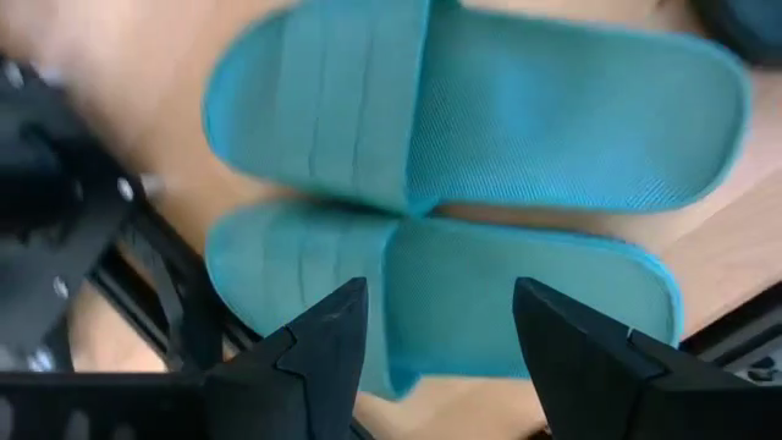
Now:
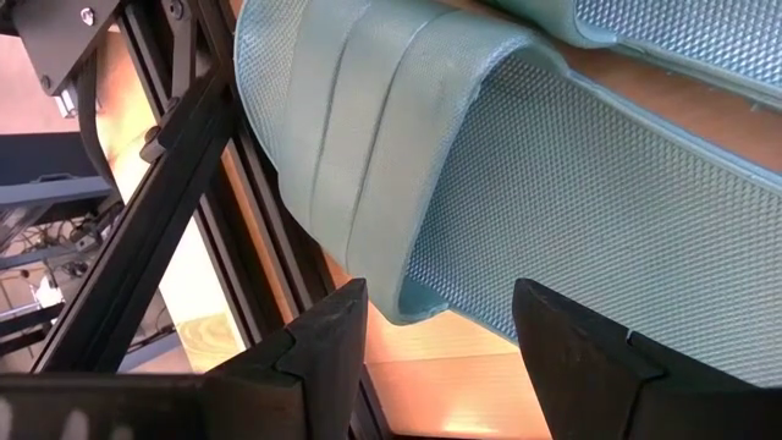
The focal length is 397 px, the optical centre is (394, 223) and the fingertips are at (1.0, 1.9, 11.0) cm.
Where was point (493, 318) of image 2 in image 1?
[458, 369]
